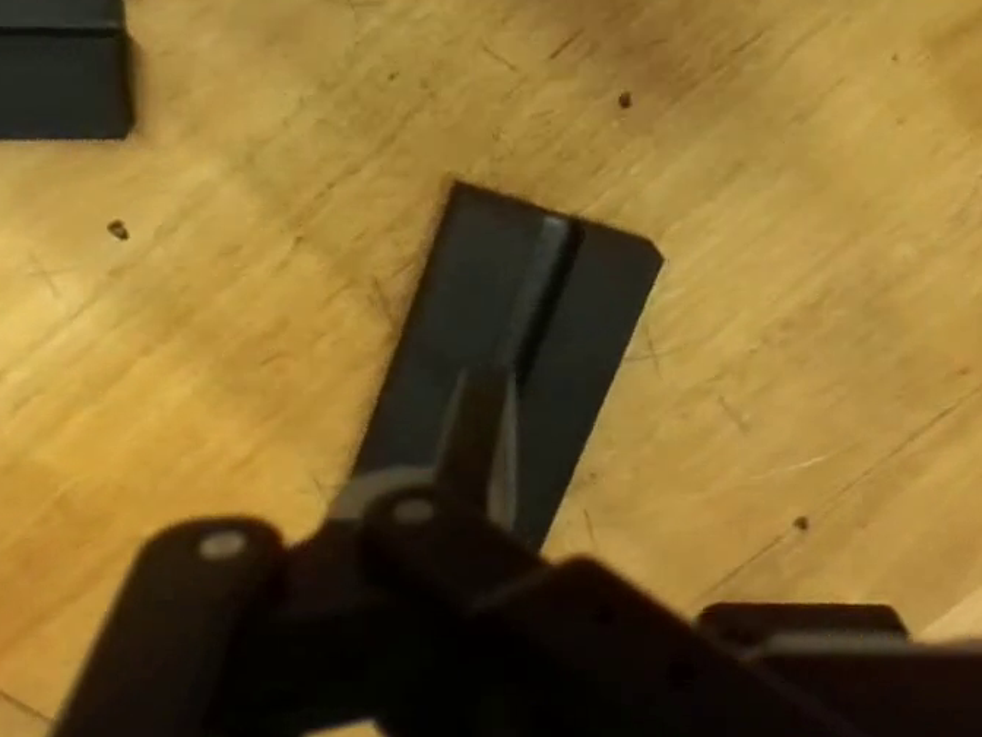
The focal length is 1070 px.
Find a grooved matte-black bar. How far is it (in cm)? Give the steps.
Position in the image: (535, 280)
Edge pixels: (406, 320), (602, 398)
Span in the image = √((602 - 406)² + (398 - 320)²) = 211 px
True span ≈ 6.5 cm
Depth = focal length · true span / span in the image = 1070 · 6.5 / 211 = 33.0 cm
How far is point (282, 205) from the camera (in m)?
0.296
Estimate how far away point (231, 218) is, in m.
0.295
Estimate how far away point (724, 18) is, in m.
0.302
